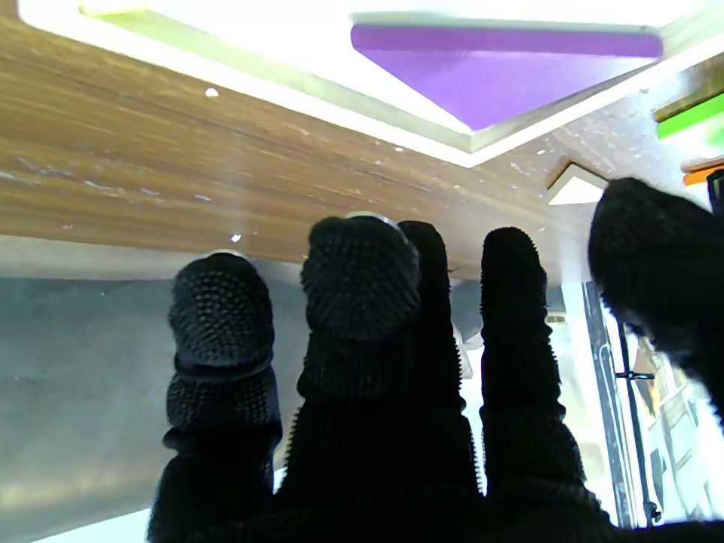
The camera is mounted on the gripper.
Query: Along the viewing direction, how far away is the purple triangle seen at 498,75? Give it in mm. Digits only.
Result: 129
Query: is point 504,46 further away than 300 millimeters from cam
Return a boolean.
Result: False
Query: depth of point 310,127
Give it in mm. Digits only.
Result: 171
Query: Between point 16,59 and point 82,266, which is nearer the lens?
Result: point 16,59
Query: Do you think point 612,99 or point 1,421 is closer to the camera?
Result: point 612,99
